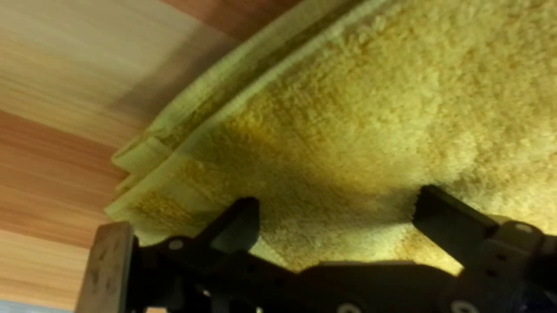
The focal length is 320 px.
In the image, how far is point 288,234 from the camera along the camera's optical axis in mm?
153

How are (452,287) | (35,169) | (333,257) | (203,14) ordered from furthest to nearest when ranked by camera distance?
(333,257)
(35,169)
(203,14)
(452,287)

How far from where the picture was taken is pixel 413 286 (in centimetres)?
8.7

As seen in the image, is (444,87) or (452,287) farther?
(444,87)

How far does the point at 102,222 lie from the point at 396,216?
136mm

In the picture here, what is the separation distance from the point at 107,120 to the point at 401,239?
145 millimetres

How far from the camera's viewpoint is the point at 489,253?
0.091 meters

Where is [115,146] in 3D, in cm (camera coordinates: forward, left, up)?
(12.8, 6.5, 0.4)

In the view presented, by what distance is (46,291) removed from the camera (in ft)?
0.521

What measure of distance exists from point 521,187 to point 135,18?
0.565 feet

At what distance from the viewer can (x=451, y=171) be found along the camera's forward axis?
0.456 ft

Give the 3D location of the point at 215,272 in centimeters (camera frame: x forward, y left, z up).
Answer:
(9.9, 1.9, -3.6)

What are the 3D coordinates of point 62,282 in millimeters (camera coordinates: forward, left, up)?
(158, 106, -62)

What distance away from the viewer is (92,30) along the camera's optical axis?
0.105 m

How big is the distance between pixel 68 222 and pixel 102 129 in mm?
51

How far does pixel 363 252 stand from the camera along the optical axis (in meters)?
0.164

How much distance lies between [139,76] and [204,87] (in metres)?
0.024

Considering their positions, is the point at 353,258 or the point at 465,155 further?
the point at 353,258

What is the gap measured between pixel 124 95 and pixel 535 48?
14.8 cm

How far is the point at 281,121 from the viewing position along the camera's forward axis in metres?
0.119

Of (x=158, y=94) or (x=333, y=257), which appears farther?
(x=333, y=257)

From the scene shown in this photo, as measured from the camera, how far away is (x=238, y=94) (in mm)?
113

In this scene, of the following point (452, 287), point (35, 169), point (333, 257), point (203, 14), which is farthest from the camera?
point (333, 257)
